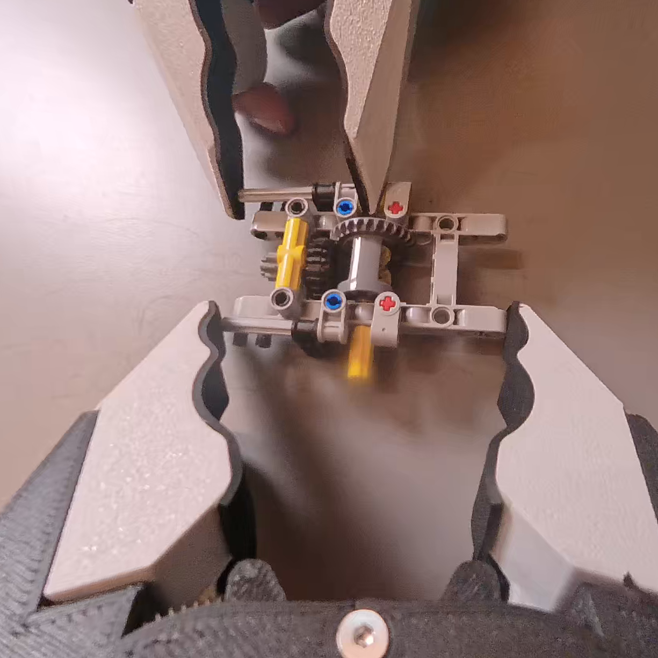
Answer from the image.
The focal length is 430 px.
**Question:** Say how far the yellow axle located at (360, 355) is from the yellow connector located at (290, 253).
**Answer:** About 3.8 cm, straight-line.

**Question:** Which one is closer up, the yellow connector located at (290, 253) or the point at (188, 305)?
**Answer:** The yellow connector located at (290, 253) is closest.

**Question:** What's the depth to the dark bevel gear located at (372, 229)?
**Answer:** Looks like 13.4 cm.

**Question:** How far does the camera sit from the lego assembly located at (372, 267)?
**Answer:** Looks like 13.2 cm.

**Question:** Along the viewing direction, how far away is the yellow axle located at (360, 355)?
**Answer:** The camera is 13.1 cm from the yellow axle located at (360, 355).

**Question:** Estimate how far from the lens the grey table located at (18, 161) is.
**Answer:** About 19.6 cm from the camera.

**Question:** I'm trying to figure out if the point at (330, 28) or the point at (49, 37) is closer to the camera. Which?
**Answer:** It looks like the point at (330, 28) is nearer.

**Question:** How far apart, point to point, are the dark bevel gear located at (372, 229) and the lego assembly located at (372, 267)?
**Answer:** Straight line: 1.2 cm.

